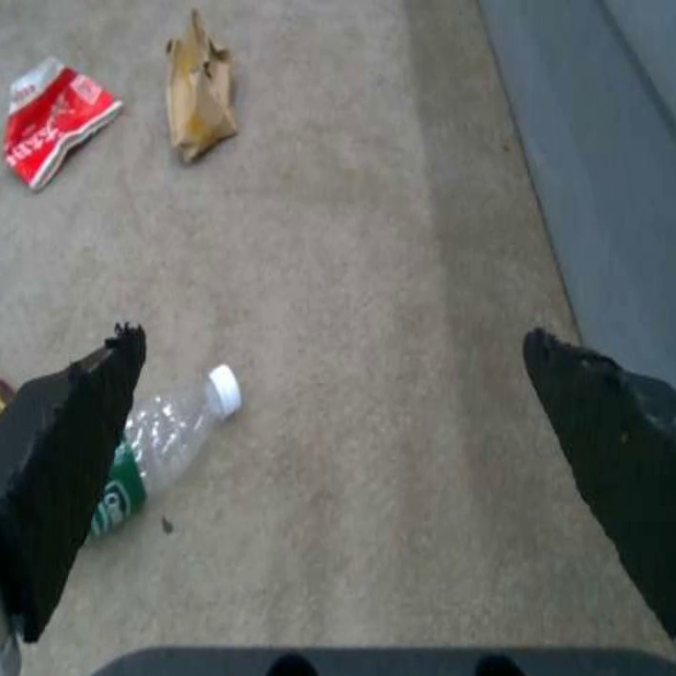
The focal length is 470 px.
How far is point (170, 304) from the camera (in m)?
0.478
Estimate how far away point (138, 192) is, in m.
0.572
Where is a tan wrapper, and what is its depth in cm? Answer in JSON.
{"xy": [200, 113], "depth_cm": 57.7}
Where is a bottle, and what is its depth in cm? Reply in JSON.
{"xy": [169, 429], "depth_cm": 35.5}
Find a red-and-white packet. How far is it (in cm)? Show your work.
Pixel: (59, 106)
Edges: (4, 157), (88, 77)
Span in pixels = √((88 − 4)² + (157 − 77)²) = 116 px
True span ≈ 14.6 cm
Depth = focal length × true span ÷ span in pixels = 470 × 14.6 ÷ 116 = 59.2 cm
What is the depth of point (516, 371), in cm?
41.7
